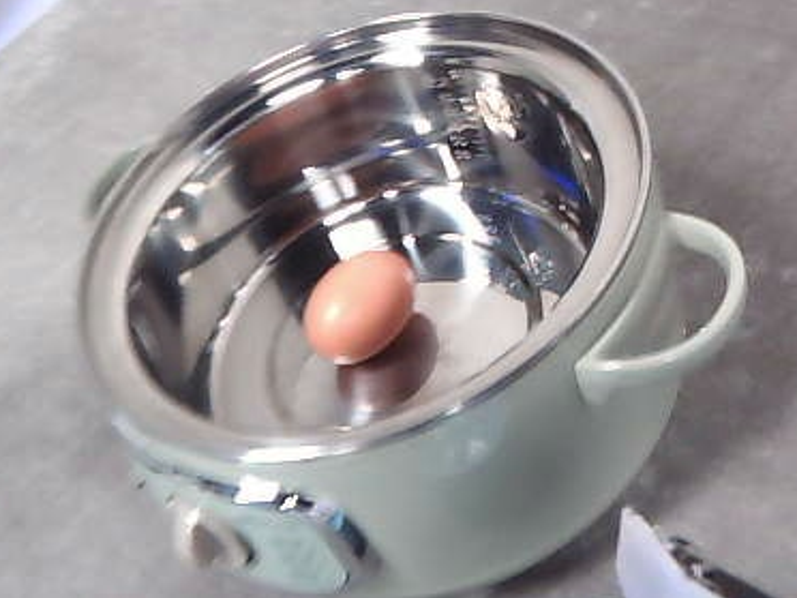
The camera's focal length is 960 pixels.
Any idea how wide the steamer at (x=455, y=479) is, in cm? about 23.0 centimeters
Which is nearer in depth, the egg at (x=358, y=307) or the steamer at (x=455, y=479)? the steamer
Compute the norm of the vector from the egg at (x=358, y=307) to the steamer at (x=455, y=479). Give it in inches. about 4.4 inches
